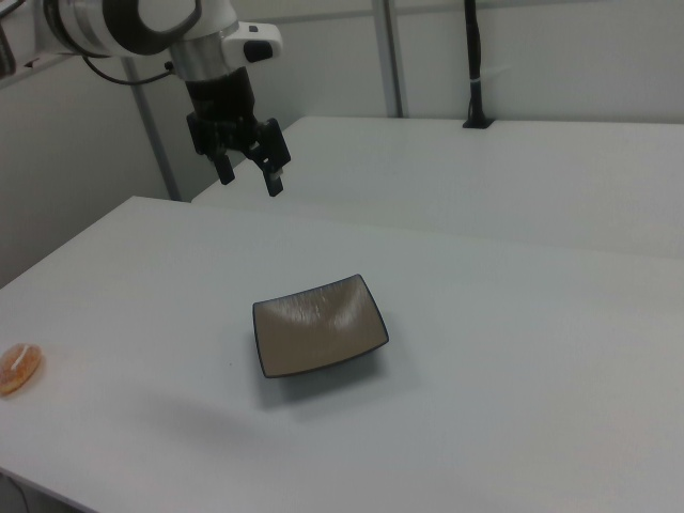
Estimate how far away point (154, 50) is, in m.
0.661
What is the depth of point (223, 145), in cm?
83.9
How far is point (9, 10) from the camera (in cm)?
64.6
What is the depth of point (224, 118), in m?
0.776
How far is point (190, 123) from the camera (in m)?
0.851
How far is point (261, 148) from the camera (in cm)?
81.6
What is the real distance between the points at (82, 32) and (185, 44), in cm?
11.1
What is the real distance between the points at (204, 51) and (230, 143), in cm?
13.5
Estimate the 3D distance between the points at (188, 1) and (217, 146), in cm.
21.4
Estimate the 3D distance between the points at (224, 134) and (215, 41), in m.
0.132
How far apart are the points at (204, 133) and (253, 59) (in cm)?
15.7
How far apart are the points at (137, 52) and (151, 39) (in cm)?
2.1
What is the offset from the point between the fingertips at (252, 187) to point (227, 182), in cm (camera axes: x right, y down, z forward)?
-3.8, -1.0, 2.0
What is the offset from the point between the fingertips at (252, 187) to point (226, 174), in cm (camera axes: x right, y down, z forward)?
-3.9, -1.9, 1.5
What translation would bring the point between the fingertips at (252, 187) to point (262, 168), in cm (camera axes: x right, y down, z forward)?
2.0, -1.8, -6.0
